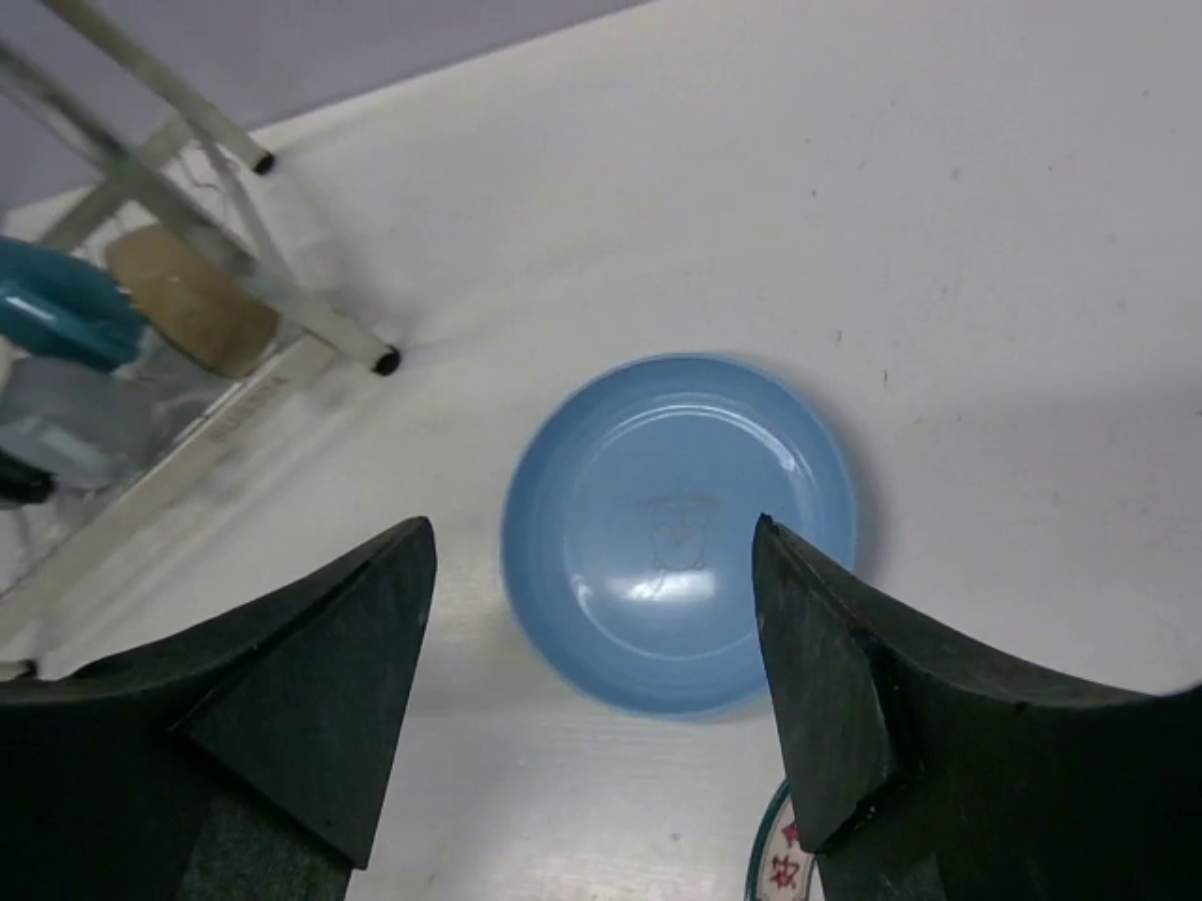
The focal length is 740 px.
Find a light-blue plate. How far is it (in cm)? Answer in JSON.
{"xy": [641, 492], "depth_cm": 43.0}
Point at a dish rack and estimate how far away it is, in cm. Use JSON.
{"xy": [198, 136], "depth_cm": 59.4}
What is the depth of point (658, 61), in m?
0.53
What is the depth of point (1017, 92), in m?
0.43
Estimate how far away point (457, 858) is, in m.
0.41
